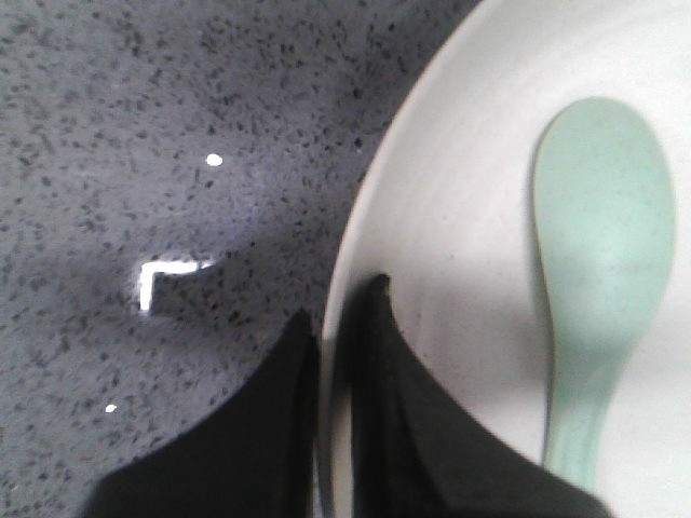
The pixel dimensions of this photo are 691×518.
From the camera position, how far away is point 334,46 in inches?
5.70

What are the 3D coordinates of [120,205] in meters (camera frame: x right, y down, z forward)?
(-0.063, -0.008, 0.147)

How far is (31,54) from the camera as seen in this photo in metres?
0.14

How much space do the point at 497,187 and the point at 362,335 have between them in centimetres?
6.4

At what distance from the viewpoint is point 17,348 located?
150 mm

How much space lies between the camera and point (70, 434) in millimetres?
153

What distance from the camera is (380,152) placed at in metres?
0.12

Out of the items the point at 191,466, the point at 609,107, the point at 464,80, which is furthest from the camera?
the point at 609,107

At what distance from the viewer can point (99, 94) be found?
14.4cm

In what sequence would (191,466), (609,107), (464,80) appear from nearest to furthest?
(191,466) → (464,80) → (609,107)

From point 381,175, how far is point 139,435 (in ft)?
0.34

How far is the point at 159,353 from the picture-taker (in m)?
0.15

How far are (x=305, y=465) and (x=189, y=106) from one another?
99 mm

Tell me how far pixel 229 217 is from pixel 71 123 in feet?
0.16

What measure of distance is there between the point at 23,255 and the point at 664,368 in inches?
7.41

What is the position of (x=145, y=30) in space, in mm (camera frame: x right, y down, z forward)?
(-54, -55, 143)

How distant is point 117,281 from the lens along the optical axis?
14.9cm

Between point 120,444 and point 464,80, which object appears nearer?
point 464,80

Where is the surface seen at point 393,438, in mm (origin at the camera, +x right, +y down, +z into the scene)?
(7, 30, 78)

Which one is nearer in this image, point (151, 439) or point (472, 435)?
point (472, 435)

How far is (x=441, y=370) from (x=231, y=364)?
0.06 metres

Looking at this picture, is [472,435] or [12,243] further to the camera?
[12,243]

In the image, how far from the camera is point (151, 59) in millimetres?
143
